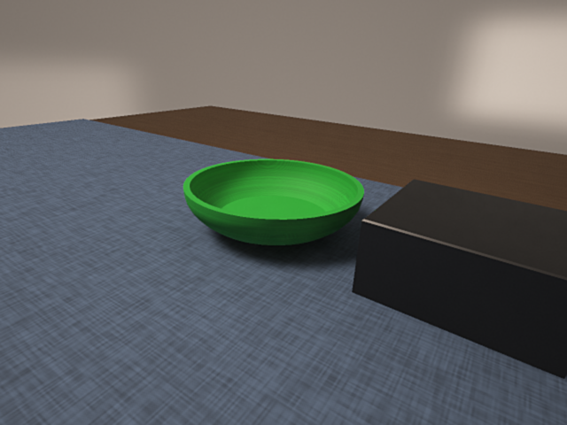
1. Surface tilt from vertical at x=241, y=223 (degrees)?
8 deg.
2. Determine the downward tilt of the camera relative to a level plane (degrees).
24 deg.
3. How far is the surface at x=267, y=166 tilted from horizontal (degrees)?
82 deg.
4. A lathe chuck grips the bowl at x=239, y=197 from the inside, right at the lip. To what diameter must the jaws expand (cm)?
12 centimetres.
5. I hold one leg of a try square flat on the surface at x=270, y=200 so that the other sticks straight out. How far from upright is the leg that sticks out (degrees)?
0 deg.
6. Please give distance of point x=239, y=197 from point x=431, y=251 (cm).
18 centimetres.
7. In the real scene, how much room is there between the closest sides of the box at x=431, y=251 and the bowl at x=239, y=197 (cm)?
2 centimetres.
